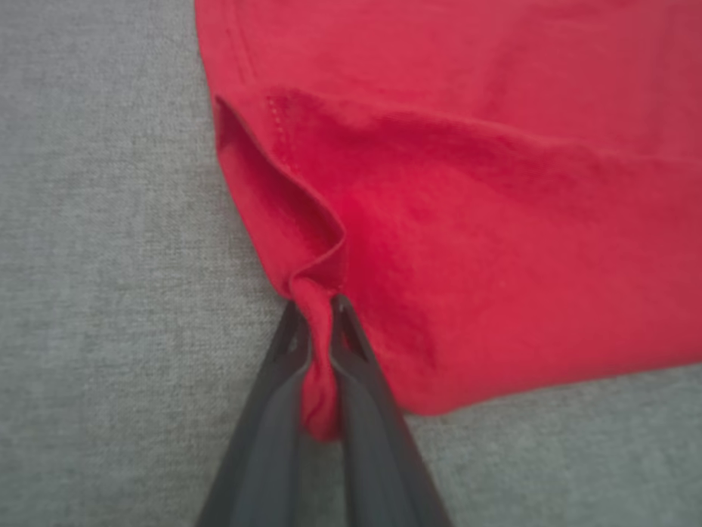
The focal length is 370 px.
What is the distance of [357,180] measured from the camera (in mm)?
120

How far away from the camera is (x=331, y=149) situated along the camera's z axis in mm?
118

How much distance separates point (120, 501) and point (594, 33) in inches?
10.61

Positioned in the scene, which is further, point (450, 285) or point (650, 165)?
point (650, 165)

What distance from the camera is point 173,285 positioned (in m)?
0.096

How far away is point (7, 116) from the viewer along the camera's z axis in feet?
0.360

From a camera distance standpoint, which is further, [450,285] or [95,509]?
[450,285]

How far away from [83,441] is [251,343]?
4.3 centimetres

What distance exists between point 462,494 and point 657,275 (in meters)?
0.098

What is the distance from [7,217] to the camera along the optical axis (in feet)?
0.311

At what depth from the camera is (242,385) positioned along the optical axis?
0.089 meters

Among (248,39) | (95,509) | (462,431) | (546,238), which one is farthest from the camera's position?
(248,39)

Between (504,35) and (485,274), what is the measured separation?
13.0 centimetres

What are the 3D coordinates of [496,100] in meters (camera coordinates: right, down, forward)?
(0.058, -0.066, 0.153)

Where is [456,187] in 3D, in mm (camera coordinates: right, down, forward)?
(34, -25, 124)

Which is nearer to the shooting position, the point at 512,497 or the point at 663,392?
the point at 512,497

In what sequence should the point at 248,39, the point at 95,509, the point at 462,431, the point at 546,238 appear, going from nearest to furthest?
the point at 95,509 < the point at 462,431 < the point at 546,238 < the point at 248,39

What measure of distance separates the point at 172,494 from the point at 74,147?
4.09 inches

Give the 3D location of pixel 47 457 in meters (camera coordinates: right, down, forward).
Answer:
(-0.068, 0.043, 0.074)

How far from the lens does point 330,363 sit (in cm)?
7.8

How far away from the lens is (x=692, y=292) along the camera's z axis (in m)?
0.125

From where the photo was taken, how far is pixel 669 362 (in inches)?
4.59

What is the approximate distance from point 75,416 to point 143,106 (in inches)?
3.87
